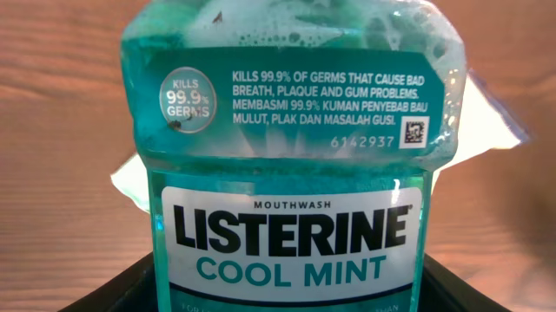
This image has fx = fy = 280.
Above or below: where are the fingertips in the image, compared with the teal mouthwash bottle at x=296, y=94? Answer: below
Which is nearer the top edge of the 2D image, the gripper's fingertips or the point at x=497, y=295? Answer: the gripper's fingertips
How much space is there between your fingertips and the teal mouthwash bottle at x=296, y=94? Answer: 6.2 centimetres
